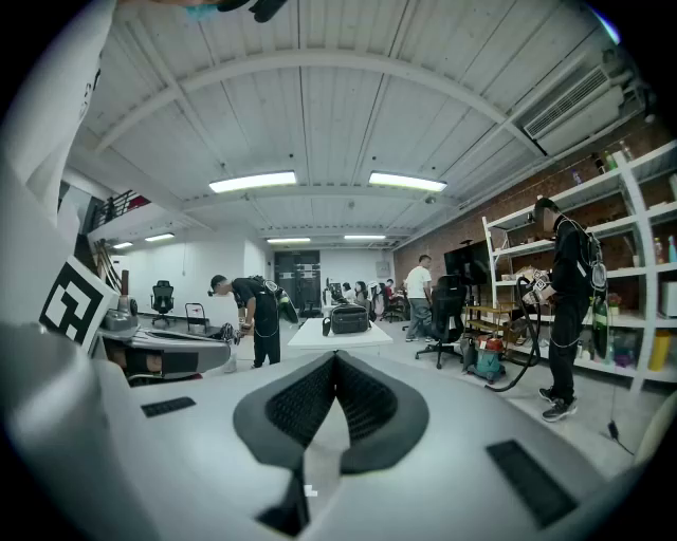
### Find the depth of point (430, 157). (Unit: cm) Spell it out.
One hundred eighty-one centimetres.

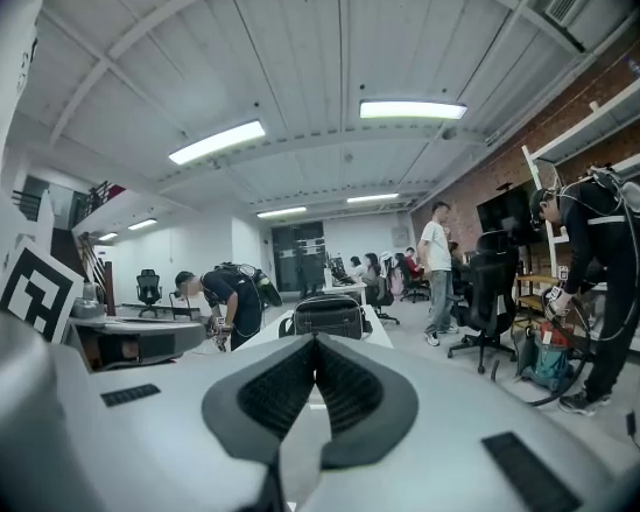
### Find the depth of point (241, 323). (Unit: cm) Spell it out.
One hundred forty-one centimetres.

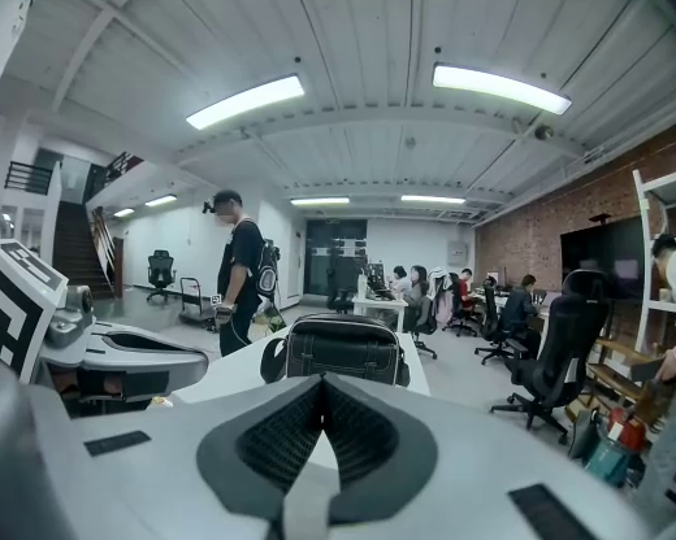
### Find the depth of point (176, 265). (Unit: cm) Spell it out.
Three hundred sixty-five centimetres.

